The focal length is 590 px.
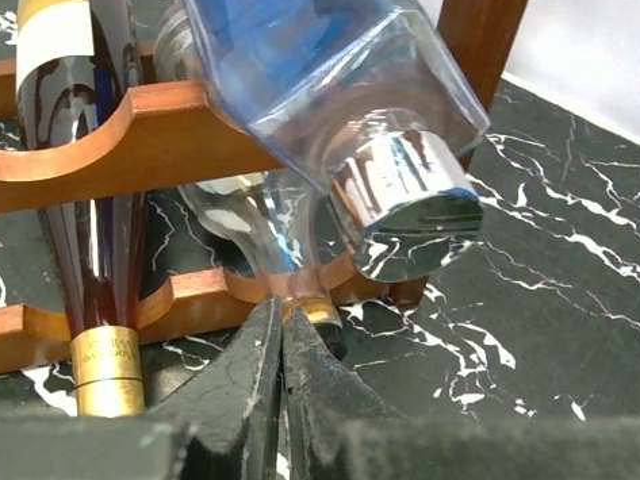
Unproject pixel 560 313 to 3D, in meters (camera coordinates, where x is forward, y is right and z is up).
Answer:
(0.336, 0.136, -0.041)

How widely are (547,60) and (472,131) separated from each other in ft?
1.277

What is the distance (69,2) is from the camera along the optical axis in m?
0.342

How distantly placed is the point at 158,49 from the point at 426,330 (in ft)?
0.818

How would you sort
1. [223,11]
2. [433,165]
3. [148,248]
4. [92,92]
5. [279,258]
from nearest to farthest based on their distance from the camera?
[433,165]
[223,11]
[279,258]
[92,92]
[148,248]

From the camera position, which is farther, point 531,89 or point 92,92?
point 531,89

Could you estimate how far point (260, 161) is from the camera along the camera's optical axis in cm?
21.8

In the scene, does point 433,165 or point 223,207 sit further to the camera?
point 223,207

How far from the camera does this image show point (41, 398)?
0.281 m

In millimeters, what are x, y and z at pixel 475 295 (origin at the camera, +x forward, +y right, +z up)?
(340, 89, -32)

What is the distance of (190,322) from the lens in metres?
0.294

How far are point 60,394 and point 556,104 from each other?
40.1 cm

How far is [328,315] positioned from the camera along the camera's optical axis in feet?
0.873

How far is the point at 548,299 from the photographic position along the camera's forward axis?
1.123ft

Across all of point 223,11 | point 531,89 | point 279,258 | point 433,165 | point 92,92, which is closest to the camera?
point 433,165

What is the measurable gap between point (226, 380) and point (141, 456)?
5.7cm

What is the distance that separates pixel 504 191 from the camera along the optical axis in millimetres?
396

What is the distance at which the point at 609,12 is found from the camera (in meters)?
0.442

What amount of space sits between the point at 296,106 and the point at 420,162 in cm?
3.7

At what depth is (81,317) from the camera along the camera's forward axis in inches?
10.21

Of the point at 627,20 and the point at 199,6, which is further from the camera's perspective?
the point at 627,20

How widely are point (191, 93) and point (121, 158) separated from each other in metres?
0.034

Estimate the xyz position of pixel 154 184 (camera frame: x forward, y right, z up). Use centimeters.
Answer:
(21.6, -6.2, 2.1)
